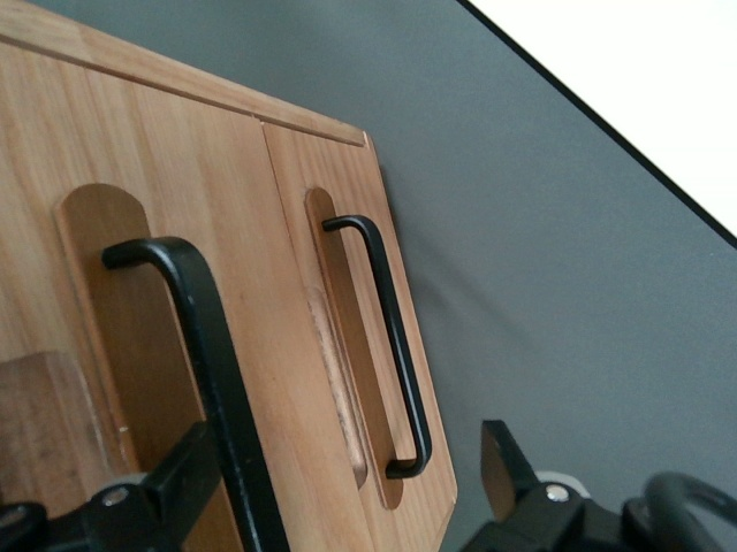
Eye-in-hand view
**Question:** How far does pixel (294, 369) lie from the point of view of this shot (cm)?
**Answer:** ~21.9 cm.

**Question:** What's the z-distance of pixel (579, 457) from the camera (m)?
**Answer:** ~0.366 m.

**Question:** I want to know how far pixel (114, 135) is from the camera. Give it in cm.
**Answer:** ~15.3 cm.

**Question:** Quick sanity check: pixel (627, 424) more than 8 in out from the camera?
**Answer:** Yep.

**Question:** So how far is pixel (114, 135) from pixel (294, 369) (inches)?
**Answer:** ~5.0 in.

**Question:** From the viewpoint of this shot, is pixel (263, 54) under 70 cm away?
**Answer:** Yep.

